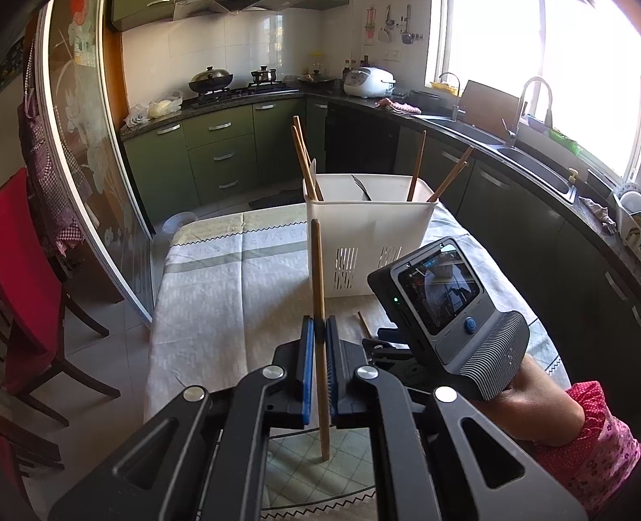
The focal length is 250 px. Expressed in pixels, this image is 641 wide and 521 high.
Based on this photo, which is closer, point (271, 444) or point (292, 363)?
point (292, 363)

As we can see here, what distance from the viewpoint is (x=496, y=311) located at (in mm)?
166

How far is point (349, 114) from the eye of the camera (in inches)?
48.74

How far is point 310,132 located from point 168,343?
172.9 cm

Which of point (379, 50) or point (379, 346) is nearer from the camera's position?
point (379, 346)

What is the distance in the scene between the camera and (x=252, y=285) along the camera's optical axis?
0.36m

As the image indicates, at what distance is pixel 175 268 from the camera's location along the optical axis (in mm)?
381

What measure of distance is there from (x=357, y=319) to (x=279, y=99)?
1.65 meters

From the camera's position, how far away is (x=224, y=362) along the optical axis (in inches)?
10.78

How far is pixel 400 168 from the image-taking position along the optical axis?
1110 mm

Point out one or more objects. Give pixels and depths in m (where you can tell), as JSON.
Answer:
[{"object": "white slotted utensil holder", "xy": [369, 235], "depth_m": 0.269}, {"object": "wooden chopstick", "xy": [318, 272]}, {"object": "pale checked tablecloth", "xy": [222, 289], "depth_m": 0.355}, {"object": "sink", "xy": [537, 166]}, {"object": "glass sliding door", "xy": [79, 129]}]

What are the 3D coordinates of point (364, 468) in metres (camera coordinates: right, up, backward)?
(0.046, -0.213, -0.190)

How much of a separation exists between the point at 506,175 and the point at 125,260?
1548 millimetres

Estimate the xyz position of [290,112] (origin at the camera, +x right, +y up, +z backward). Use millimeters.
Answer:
(-211, 1041, -1544)

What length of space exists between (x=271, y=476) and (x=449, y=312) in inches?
9.06

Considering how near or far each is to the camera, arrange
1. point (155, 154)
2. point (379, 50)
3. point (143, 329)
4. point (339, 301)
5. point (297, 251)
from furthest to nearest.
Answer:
point (379, 50), point (155, 154), point (143, 329), point (297, 251), point (339, 301)

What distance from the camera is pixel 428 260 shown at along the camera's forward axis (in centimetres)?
17.5

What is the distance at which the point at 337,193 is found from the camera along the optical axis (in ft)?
0.95
